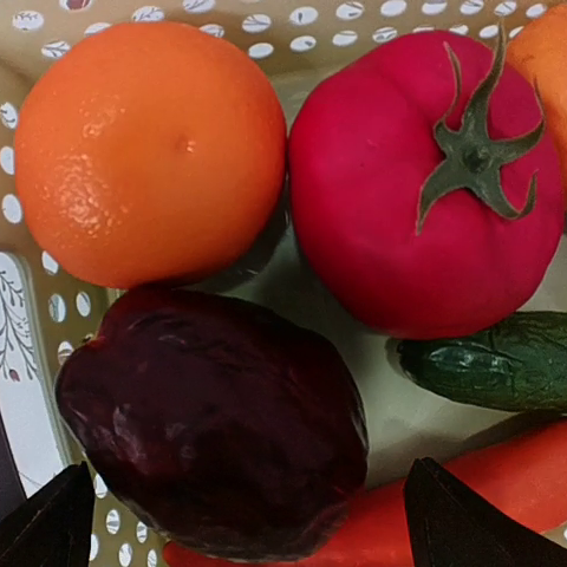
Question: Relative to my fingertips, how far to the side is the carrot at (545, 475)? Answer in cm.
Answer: Just about 9.6 centimeters to the right.

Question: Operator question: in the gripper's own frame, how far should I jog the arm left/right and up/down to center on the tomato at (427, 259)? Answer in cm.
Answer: The sideways and vertical offset from the gripper's axis to the tomato at (427, 259) is 3.6 centimeters to the right and 5.8 centimeters up.

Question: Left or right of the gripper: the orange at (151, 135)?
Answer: Left, that's it.

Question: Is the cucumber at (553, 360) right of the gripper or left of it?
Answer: From what I can see, right.

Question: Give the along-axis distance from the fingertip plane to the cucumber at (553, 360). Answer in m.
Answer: 0.014 meters in the pointing direction.

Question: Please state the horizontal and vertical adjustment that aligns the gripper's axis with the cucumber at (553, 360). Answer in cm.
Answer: Go 9.4 centimeters to the right and 2.4 centimeters up.

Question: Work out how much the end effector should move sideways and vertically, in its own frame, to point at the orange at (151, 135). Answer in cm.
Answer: To center the orange at (151, 135) on the tool axis, the gripper moves 2.0 centimeters to the left and 8.1 centimeters up.

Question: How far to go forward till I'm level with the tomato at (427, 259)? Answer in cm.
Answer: That'd be 0.9 centimeters.

